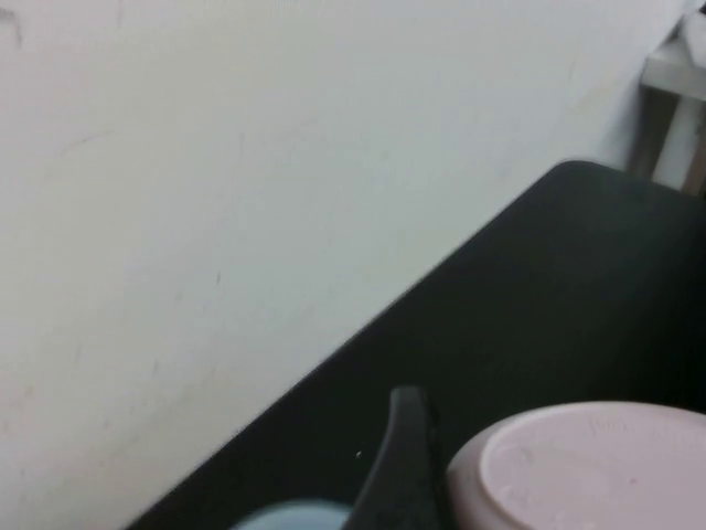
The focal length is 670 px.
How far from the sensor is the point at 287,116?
1.153 ft

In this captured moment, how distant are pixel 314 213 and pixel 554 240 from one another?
1.072 feet

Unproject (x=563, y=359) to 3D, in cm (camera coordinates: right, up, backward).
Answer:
(15.6, -6.6, -50.7)

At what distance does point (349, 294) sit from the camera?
484 millimetres

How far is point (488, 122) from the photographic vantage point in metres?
0.536

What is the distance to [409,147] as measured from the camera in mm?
461

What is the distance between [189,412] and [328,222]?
142 millimetres

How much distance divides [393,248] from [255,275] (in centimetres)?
14.6

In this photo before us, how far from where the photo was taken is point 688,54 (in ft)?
2.568

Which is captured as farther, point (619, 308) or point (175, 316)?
point (619, 308)

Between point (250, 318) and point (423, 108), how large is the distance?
18.1 cm

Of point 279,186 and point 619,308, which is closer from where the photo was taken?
point 279,186

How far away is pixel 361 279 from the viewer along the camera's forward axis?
0.489 metres

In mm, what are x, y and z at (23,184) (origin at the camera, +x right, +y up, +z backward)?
(-124, 32, -254)

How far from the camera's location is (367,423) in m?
0.450

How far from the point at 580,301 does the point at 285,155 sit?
31.9 centimetres

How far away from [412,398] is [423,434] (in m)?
0.015

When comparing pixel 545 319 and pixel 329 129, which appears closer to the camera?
pixel 329 129

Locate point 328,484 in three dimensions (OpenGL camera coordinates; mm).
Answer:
(-17, -129, -409)

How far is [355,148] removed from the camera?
0.411m

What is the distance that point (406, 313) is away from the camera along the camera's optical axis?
54.6cm
